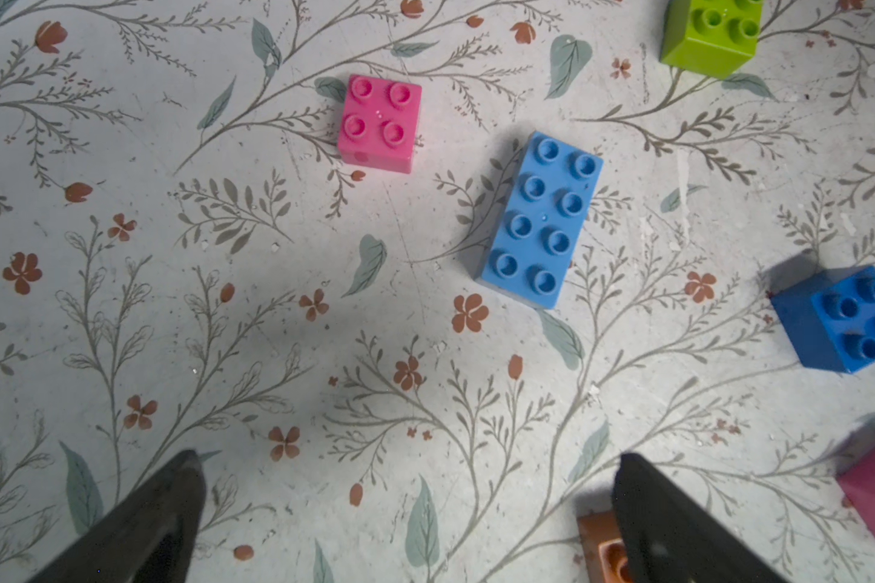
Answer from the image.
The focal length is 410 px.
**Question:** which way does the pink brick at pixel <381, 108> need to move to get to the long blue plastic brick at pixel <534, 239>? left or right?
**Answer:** right

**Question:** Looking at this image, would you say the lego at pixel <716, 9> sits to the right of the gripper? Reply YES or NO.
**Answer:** YES

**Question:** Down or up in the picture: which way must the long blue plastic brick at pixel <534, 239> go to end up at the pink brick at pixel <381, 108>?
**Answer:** up

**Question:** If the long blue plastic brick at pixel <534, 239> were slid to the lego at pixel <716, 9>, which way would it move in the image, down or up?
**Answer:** up

